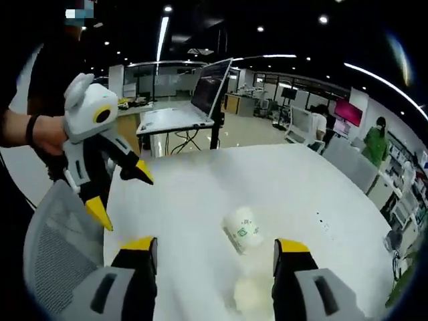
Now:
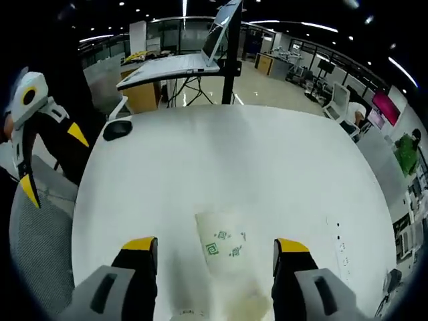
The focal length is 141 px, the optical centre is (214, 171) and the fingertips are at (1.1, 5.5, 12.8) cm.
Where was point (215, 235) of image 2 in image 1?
[242, 223]
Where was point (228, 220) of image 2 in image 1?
[247, 213]
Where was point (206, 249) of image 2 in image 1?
[238, 234]
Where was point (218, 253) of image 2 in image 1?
[246, 234]
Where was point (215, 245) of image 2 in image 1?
[244, 229]
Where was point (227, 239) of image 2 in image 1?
[250, 224]
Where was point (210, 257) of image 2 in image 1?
[242, 238]
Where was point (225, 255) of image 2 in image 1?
[251, 234]
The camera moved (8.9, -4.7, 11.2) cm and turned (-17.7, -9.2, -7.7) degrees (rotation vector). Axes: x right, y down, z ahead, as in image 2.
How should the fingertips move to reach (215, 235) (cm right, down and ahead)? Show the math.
In image 1: (242, 223)
Lens distortion: small
Corrected for the turn = (242, 223) rotated by (17.7, 9.2, 7.7) degrees = (260, 183)
Disparity in y = 183 - 235 = -52 px
Pixels from centre = 183 - 171 = 12 px
Depth = (focal length * move down - pixels from centre * move ahead) / disparity = (141 * (-4.7) - 12 * 11.2) / (-52) = (-662.7 - 134.4) / (-52) = -797.1 / (-52) = 15.3 cm
Right of the camera ≈ 0.2 cm
Down from the camera ≈ 7.5 cm
From the fingertips = (right, down, depth) - fingertips = (0.2, 7.5, 15.3) - (1.1, 5.5, 12.8) = (-0.9, 2.0, 2.5) cm
Between the fingers? no
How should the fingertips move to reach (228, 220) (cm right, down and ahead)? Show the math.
In image 1: (247, 213)
Lens distortion: small
Corrected for the turn = (247, 213) rotated by (17.7, 9.2, 7.7) degrees = (267, 175)
Disparity in y = 175 - 220 = -45 px
Pixels from centre = 175 - 171 = 4 px
Depth = (focal length * move down - pixels from centre * move ahead) / disparity = (141 * (-4.7) - 4 * 11.2) / (-45) = (-662.7 - 44.8) / (-45) = -707.5 / (-45) = 15.7 cm
Right of the camera ≈ 1.7 cm
Down from the camera ≈ 5.7 cm
From the fingertips = (right, down, depth) - fingertips = (1.7, 5.7, 15.7) - (1.1, 5.5, 12.8) = (0.6, 0.2, 2.9) cm
Between the fingers? no
